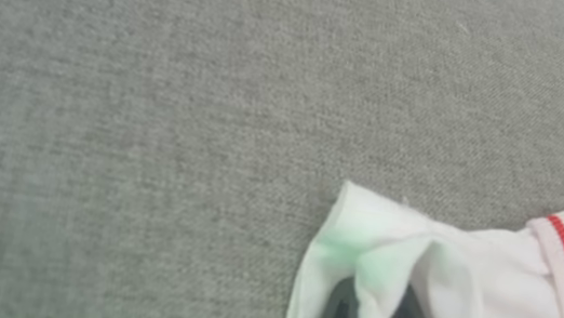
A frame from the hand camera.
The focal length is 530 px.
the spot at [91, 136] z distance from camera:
0.101 meters
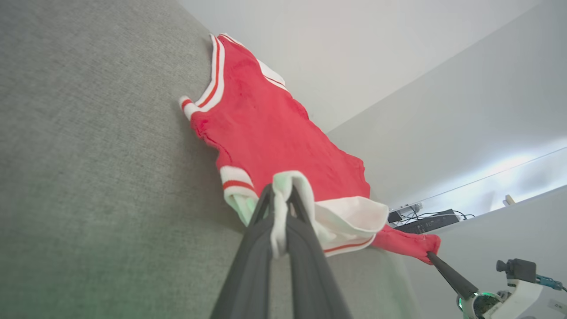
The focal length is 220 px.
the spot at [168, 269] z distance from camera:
0.122 meters
